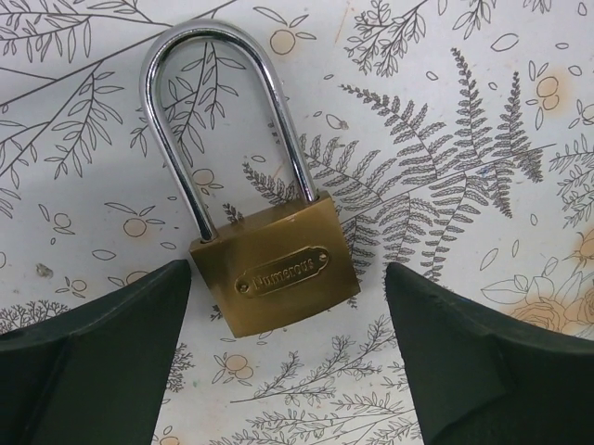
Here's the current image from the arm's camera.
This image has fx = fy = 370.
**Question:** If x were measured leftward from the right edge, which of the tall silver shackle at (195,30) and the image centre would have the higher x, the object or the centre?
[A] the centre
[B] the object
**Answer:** [B]

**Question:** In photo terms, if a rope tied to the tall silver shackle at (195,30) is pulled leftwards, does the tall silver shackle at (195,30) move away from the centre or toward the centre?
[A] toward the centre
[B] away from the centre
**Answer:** [B]

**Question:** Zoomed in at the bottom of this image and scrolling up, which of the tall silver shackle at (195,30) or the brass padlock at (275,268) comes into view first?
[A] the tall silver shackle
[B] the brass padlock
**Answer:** [B]

